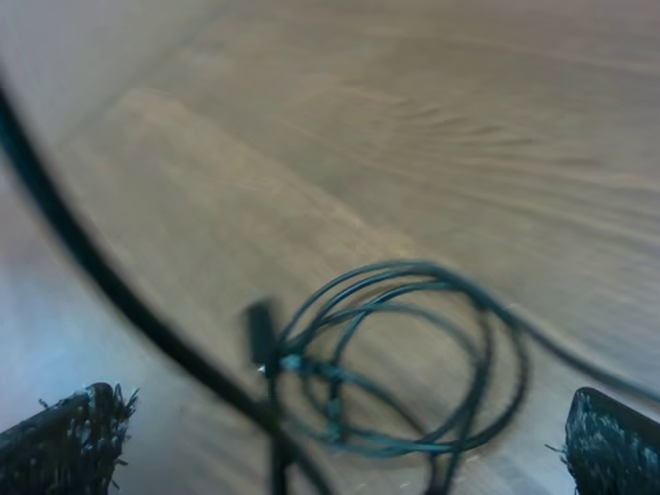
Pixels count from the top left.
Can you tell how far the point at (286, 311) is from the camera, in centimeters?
Estimated at 32.7 centimeters.
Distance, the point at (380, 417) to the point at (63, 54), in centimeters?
About 67.7 centimeters.
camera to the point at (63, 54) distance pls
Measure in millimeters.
647 millimeters or so.
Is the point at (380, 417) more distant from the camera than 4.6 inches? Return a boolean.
True
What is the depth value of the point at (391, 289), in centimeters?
It's roughly 30.1 centimeters from the lens.
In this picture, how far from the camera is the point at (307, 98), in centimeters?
Somewhere near 48.2 centimeters.
